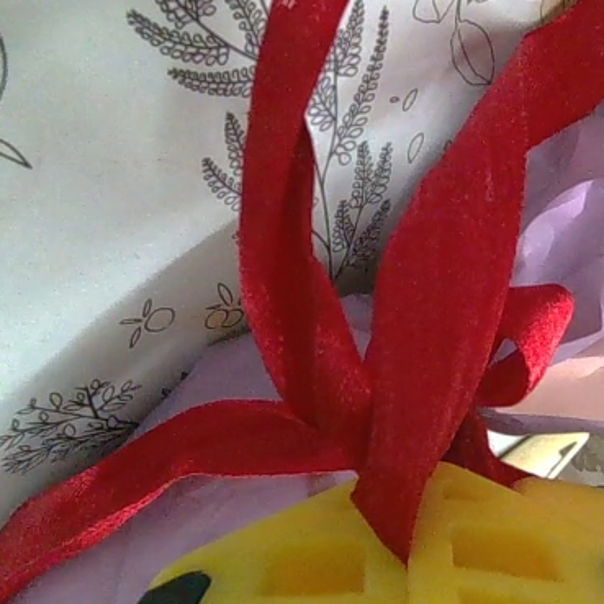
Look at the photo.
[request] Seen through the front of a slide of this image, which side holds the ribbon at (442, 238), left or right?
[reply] right
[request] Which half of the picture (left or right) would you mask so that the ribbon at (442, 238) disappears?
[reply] right
